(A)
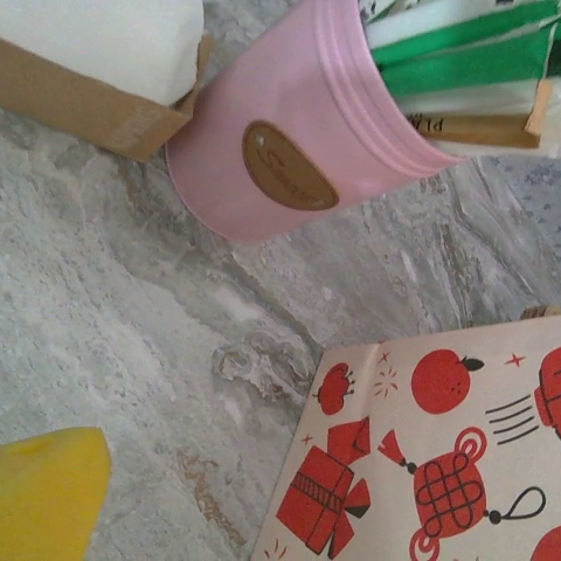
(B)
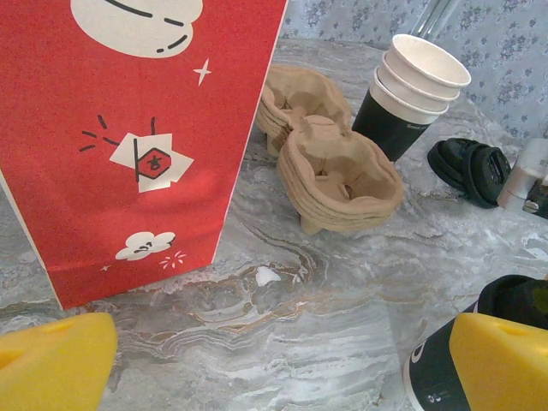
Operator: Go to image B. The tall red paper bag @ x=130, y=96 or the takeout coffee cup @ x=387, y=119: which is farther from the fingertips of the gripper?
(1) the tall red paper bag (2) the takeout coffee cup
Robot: (2)
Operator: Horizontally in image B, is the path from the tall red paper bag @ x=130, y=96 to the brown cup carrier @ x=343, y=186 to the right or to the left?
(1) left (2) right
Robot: (2)
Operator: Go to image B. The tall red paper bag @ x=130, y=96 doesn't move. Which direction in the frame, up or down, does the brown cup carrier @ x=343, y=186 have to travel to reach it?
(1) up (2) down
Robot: (1)
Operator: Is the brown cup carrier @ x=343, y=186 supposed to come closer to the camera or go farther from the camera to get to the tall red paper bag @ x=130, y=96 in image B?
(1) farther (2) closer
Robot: (2)
